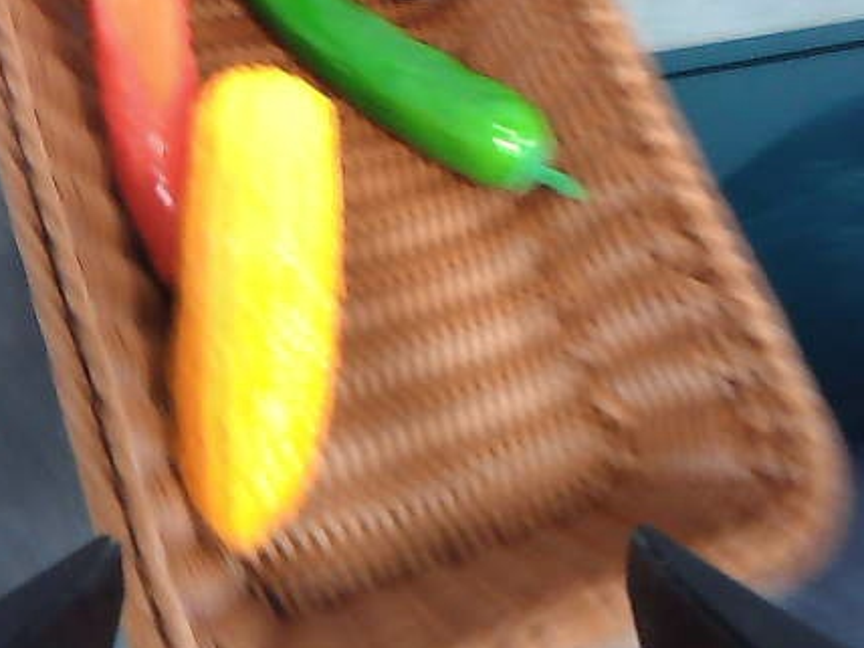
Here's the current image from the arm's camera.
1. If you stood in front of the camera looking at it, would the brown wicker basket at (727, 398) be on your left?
Yes.
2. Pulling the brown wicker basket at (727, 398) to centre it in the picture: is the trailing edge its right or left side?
Right.
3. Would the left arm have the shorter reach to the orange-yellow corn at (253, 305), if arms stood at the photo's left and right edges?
Yes.
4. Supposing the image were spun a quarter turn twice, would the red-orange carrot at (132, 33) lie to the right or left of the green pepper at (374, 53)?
Right.
